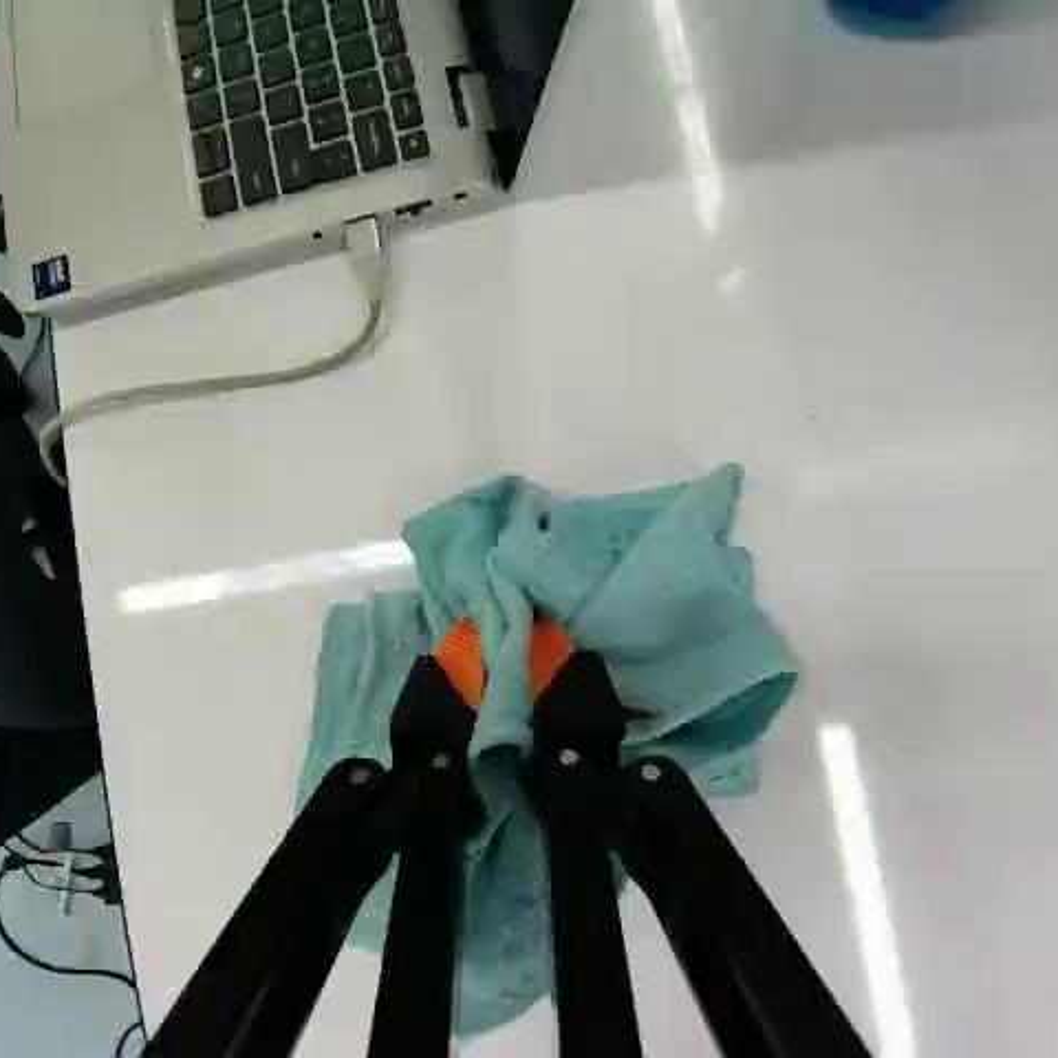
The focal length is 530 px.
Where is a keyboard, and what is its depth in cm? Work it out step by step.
Pixel: (300, 87)
Endpoints: (186, 110), (412, 73)
Span in the image = √((412 - 186)² + (110 - 73)²) = 229 px
True span ≈ 10.4 cm
Depth = focal length · true span / span in the image = 530 · 10.4 / 229 = 24.1 cm
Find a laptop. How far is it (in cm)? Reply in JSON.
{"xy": [195, 142], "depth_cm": 23.0}
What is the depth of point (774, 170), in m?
0.223
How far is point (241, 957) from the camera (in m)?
0.087
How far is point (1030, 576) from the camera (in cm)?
20.2
